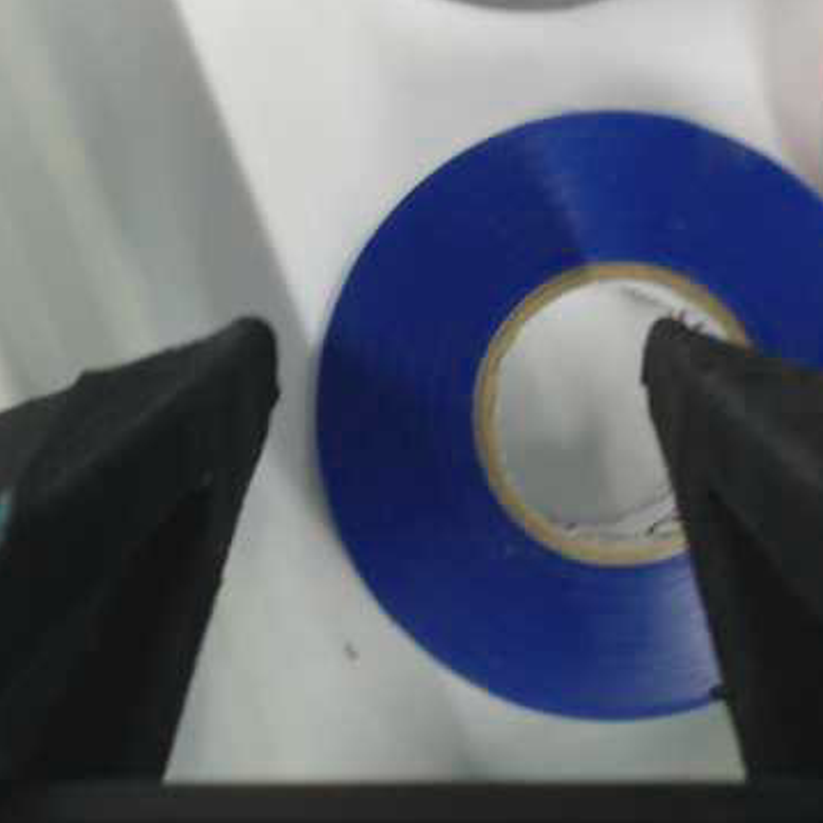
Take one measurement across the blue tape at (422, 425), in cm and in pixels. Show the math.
True size ≈ 7.6 cm
Opposite edges: (421, 647), (751, 148)
Apparent size = √((751 − 421)² + (647 − 148)²) = 598 px
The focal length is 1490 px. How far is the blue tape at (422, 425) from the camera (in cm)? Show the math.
Depth = focal length × true size / apparent size = 1490 × 7.6 / 598 = 18.9 cm
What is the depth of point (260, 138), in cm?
19.6
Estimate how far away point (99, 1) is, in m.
0.194
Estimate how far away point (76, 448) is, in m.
0.107
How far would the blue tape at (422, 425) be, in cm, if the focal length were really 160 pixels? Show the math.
Depth = focal length × true size / apparent size = 160 × 7.6 / 598 = 2.0 cm
